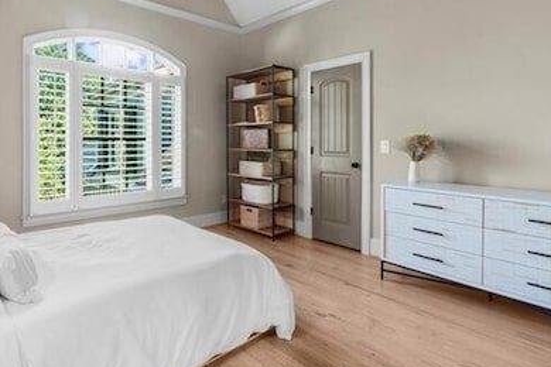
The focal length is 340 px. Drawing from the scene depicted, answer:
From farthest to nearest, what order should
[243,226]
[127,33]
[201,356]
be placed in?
[243,226] > [127,33] > [201,356]

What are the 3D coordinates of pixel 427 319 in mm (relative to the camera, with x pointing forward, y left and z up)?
(2672, -981, -901)

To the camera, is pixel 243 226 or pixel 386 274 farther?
pixel 243 226

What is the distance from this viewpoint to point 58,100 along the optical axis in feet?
10.1

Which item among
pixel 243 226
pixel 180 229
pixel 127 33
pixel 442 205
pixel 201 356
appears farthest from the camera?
pixel 243 226

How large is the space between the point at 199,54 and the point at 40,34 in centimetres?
200

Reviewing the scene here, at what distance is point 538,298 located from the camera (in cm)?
264

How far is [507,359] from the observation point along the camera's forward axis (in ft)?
7.55

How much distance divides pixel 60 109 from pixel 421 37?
12.1 feet

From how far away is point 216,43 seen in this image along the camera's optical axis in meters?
4.54

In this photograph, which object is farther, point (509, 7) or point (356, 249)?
point (356, 249)

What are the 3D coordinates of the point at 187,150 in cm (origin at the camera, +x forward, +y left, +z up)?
(433, 121, 45)

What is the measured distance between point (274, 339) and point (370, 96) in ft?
8.57

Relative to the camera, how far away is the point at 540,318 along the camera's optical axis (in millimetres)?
2833

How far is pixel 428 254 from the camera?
10.0ft

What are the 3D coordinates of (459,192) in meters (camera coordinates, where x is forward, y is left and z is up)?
(2.84, -1.32, -0.04)

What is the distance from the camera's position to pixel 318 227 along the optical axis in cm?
438

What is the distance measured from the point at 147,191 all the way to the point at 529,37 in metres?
3.88

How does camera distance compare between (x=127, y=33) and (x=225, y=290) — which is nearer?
(x=225, y=290)

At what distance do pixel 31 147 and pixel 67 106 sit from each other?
1.78 feet

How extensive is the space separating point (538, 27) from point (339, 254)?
102 inches

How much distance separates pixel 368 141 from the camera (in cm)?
383

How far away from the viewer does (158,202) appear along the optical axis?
13.4 feet
